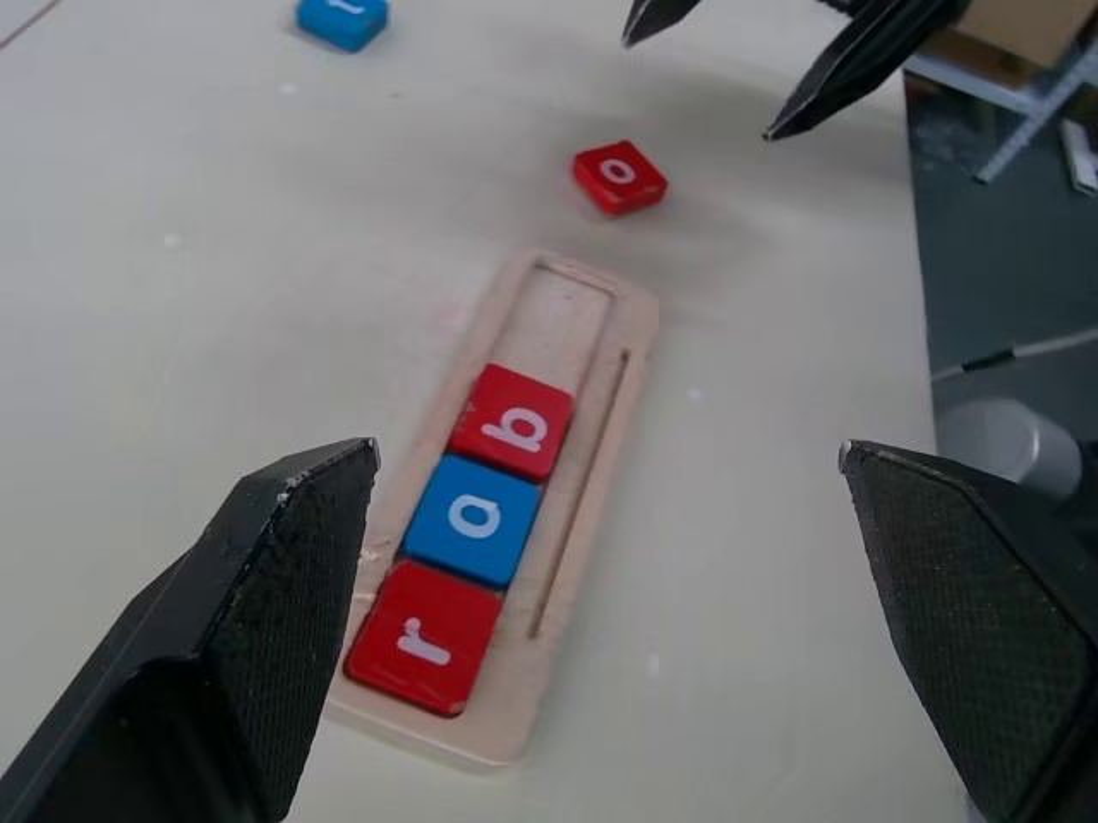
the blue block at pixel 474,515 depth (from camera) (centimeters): 19.2
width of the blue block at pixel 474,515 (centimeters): 3.1
